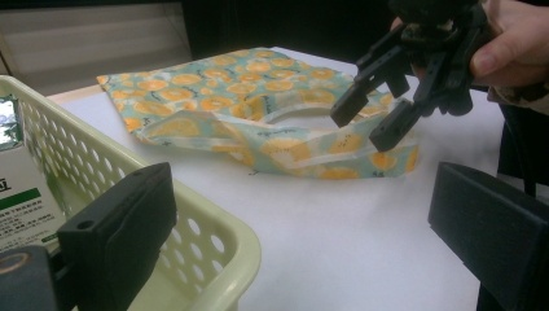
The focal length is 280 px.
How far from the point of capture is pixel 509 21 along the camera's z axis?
217 millimetres

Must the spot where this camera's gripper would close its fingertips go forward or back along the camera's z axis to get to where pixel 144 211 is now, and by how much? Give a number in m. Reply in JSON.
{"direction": "back", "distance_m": 0.039}

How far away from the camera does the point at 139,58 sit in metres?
1.423

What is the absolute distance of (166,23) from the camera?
140.2 cm

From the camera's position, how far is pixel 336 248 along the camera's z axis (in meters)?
0.202

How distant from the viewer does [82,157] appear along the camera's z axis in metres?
0.186

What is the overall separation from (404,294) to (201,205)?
14.3cm

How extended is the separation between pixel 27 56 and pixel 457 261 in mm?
1583

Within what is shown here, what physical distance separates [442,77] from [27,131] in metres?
0.295

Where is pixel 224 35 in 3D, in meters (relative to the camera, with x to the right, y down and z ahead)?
(-0.239, -0.585, 1.371)

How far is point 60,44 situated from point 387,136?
148.9 cm

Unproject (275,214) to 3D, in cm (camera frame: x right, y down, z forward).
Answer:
(0.2, 4.8, 22.7)

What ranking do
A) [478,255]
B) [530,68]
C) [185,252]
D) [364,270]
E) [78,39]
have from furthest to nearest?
[78,39], [530,68], [364,270], [185,252], [478,255]

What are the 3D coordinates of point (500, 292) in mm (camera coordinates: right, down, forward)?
(55, 33, 67)

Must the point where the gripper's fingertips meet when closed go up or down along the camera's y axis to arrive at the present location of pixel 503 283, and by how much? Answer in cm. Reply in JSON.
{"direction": "down", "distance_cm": 2.4}

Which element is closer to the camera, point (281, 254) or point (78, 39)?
point (281, 254)

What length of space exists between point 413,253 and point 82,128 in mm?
237

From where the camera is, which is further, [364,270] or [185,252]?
[364,270]

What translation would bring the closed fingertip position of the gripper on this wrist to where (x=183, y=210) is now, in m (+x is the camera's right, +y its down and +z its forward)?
(-0.051, 0.018, 0.013)

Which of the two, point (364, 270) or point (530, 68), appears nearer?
point (364, 270)

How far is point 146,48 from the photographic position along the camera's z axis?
1415 millimetres

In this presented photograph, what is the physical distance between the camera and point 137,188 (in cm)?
7.5

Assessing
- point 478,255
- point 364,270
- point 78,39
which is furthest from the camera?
point 78,39

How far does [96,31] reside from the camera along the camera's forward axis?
4.108ft

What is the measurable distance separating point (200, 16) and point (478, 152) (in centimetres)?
133.1

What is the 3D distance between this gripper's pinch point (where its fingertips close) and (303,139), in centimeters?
14.6

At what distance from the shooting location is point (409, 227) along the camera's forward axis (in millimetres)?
222
